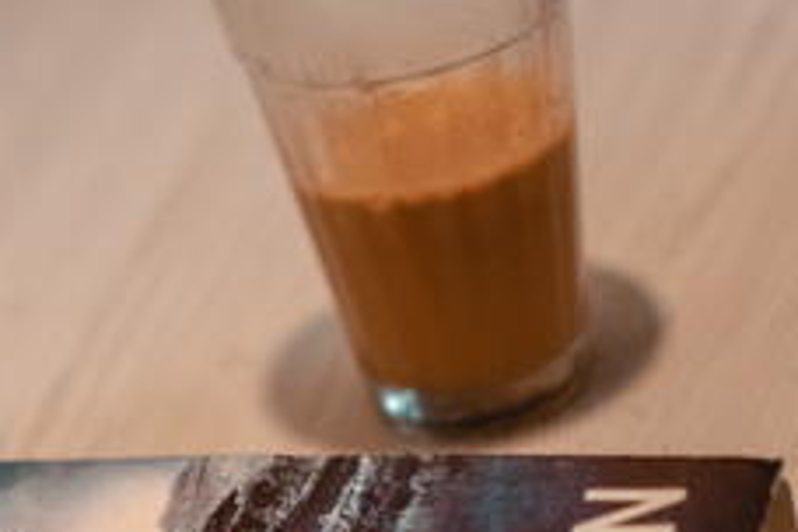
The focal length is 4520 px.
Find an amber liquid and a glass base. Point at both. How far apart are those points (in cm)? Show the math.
Amber liquid: at (449, 232), depth: about 73.9 cm
Glass base: at (481, 404), depth: about 76.1 cm
Gap in the image plane: about 3.0 cm
Depth gap = 76.1 - 73.9 = 2.2 cm
Straight-line distance = sqrt(gap in the image plane^2 + depth gap^2) = sqrt(3.0^2 + 2.2^2) = 3.7 cm
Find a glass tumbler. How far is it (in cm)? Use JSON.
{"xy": [418, 75], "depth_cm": 73.9}
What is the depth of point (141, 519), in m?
0.723
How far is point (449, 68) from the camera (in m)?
0.738
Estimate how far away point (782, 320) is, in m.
0.769
